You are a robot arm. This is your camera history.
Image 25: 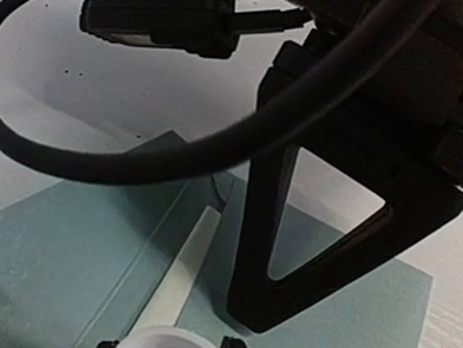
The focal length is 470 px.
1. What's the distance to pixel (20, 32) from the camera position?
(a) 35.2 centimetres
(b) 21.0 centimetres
(b) 21.0 centimetres
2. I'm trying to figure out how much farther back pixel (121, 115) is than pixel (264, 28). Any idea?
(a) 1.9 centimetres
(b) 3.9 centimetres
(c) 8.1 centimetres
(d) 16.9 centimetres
(b) 3.9 centimetres
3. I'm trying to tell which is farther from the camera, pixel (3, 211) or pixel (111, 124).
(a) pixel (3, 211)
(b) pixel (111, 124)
(b) pixel (111, 124)
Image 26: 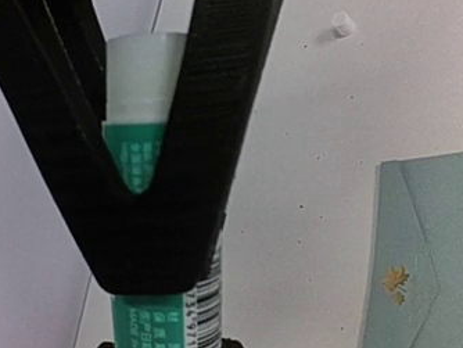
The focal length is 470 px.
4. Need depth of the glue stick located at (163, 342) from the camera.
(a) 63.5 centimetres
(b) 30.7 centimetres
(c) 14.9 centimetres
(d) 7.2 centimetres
(d) 7.2 centimetres
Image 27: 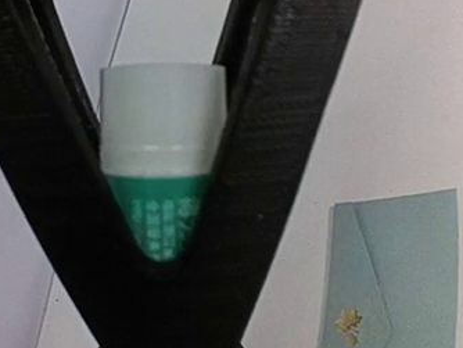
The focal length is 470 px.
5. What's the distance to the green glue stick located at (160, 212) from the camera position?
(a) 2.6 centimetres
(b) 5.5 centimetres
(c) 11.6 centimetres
(b) 5.5 centimetres
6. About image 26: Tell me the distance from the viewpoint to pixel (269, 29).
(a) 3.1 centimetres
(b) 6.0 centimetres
(b) 6.0 centimetres
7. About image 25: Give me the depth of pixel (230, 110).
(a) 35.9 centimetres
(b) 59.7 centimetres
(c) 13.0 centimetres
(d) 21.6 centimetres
(d) 21.6 centimetres
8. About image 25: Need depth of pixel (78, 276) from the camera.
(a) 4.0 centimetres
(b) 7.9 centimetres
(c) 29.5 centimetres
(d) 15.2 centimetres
(d) 15.2 centimetres
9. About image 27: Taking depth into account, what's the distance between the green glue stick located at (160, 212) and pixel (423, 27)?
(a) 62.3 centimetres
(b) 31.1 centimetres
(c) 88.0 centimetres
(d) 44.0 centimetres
(d) 44.0 centimetres
